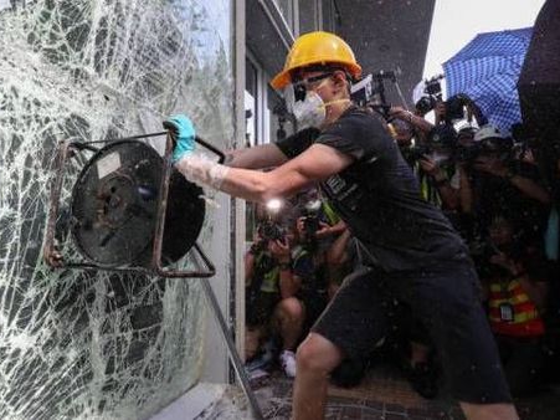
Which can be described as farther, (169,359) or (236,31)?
(236,31)

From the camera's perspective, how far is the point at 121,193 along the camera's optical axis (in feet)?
4.39

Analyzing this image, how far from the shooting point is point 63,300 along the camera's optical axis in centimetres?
146

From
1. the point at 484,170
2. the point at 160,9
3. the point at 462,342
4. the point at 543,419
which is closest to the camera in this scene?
the point at 462,342

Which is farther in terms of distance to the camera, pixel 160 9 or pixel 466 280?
pixel 160 9

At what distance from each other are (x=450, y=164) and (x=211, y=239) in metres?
1.86

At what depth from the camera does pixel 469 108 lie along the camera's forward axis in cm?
360

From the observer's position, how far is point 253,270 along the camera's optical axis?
142 inches

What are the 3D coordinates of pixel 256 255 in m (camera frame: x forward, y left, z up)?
(3.61, 0.18, -0.35)

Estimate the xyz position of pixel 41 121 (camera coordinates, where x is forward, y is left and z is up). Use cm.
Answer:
(136, 71, 26)

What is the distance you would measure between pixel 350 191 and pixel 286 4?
416 centimetres

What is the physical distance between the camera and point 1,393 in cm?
123

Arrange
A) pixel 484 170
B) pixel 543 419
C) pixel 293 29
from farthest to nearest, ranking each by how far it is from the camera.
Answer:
1. pixel 293 29
2. pixel 484 170
3. pixel 543 419

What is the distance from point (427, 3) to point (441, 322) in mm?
6576

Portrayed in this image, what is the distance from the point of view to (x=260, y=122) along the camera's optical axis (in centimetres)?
510

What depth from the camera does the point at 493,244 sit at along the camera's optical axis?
9.80 ft

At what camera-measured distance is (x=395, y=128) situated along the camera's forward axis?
11.3 ft

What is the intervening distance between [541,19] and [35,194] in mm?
2764

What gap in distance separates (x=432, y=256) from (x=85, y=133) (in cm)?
130

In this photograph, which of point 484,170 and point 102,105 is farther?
point 484,170

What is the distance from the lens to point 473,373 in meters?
1.52

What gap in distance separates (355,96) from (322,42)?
114 cm

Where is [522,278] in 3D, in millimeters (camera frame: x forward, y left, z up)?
(2856, -1494, -425)
